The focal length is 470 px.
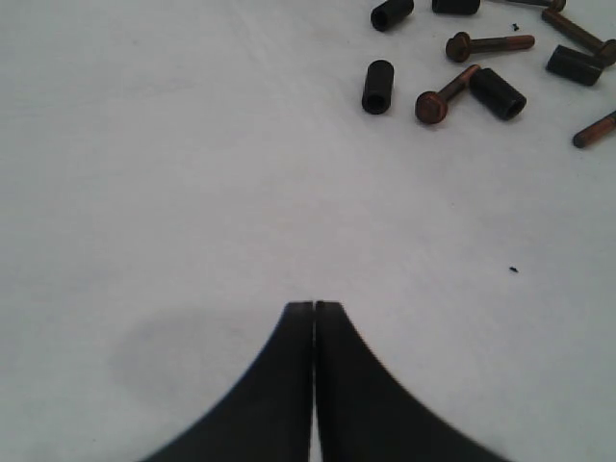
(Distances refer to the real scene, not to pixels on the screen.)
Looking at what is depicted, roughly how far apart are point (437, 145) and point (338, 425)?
237 millimetres

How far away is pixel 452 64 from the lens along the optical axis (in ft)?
1.095

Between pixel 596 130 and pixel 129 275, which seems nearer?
pixel 129 275

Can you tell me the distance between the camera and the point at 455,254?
23.6 cm

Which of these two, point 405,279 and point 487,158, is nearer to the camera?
point 405,279

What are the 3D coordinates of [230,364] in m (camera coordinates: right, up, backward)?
(-0.032, -0.062, -0.193)

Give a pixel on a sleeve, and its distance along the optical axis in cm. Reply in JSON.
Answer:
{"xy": [377, 86], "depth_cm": 28.8}

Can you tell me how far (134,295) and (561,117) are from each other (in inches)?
10.85

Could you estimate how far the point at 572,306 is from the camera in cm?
22.4

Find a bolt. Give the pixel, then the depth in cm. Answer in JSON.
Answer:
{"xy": [445, 94], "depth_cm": 30.0}

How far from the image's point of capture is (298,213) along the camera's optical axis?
0.242m

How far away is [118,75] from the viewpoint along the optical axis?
29.3cm

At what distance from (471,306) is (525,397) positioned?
1.65 inches

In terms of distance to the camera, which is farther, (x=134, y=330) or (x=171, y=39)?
(x=171, y=39)

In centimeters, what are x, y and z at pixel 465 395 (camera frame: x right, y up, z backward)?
(6.3, -7.5, -19.4)

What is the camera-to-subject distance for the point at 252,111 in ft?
0.936

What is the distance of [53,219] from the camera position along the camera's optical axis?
0.226m

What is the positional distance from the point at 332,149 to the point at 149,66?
0.130 meters

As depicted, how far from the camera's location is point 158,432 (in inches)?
6.90
